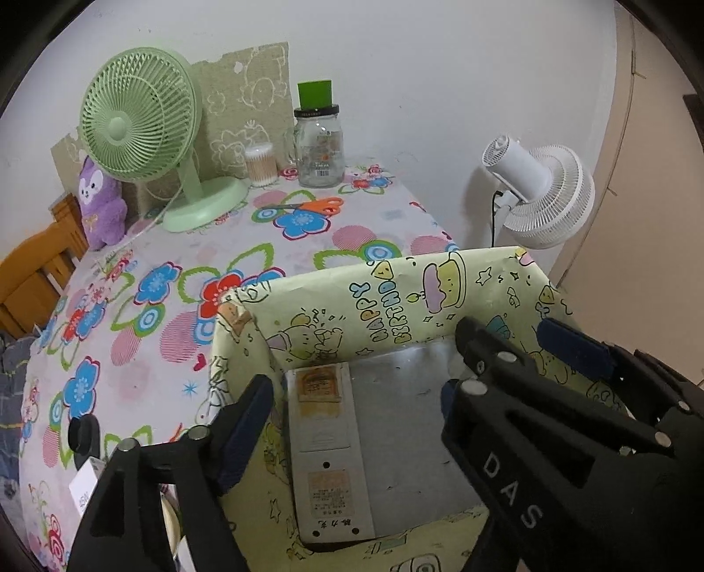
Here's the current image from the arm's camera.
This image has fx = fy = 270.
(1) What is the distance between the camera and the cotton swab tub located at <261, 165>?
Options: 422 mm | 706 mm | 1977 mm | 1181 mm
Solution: 422 mm
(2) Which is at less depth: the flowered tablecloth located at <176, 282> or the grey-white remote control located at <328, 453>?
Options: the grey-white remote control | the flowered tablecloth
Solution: the grey-white remote control
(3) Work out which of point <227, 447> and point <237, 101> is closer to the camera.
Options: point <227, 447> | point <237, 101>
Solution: point <227, 447>
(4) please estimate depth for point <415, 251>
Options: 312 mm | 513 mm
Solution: 312 mm
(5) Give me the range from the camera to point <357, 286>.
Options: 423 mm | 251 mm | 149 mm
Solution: 149 mm
